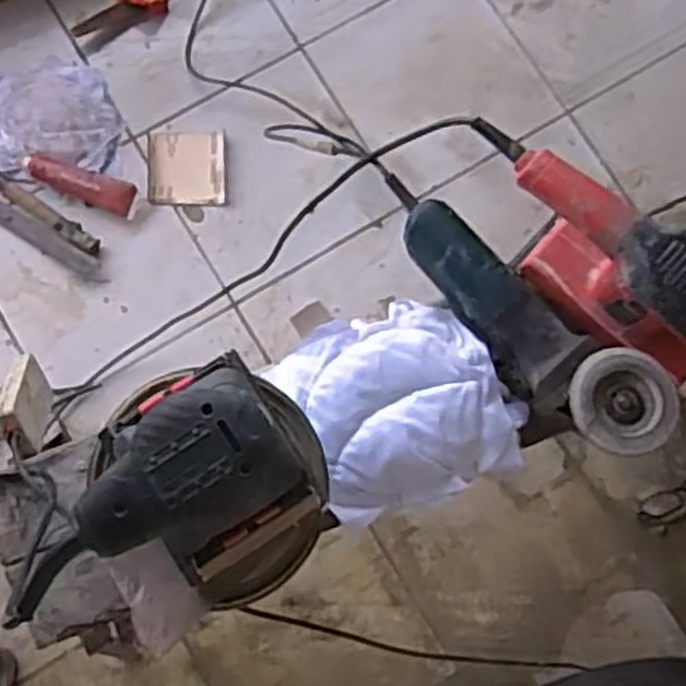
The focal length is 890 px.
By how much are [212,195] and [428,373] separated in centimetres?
67.7

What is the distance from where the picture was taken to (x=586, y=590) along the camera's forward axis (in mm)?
1346

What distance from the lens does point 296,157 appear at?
55.06 inches

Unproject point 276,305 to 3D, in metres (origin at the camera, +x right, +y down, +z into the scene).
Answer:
(-0.106, -0.057, 1.347)

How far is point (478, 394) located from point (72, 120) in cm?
86.0

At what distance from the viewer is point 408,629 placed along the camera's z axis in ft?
4.207

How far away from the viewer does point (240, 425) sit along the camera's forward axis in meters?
0.482

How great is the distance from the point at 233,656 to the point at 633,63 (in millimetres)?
1123

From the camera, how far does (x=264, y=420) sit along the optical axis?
493 millimetres

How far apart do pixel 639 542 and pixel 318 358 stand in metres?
0.760

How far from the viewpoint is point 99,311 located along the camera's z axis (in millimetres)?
1315

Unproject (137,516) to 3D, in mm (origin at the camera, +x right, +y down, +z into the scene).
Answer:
(-114, 95, 475)

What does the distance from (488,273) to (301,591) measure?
0.639 metres

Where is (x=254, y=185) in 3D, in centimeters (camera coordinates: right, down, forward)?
(-14.3, -24.7, 139.2)

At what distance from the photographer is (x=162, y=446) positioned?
47.7cm

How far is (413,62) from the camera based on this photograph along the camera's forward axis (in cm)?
145.8

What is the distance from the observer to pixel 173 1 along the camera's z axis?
56.12 inches
